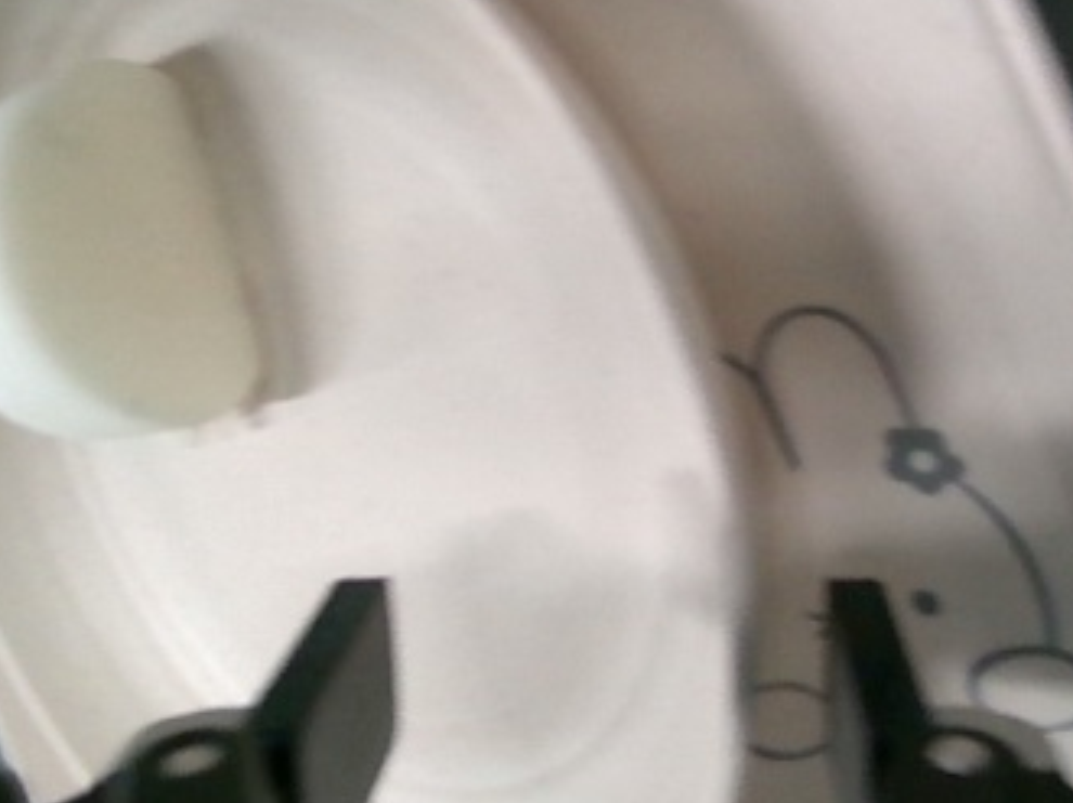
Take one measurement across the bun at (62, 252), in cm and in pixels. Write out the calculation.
Actual size ≈ 5.7 cm
Edges: (8, 96), (127, 436)
Apparent size = √((127 - 8)² + (436 - 96)²) = 360 px
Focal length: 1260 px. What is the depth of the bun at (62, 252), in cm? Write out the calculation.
Distance = focal length × actual size / apparent size = 1260 × 5.7 / 360 = 19.9 cm
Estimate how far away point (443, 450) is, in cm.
20.7
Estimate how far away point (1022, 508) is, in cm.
15.6
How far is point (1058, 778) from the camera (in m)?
0.117
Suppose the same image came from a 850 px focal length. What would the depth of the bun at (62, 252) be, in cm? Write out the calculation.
Distance = focal length × actual size / apparent size = 850 × 5.7 / 360 = 13.5 cm
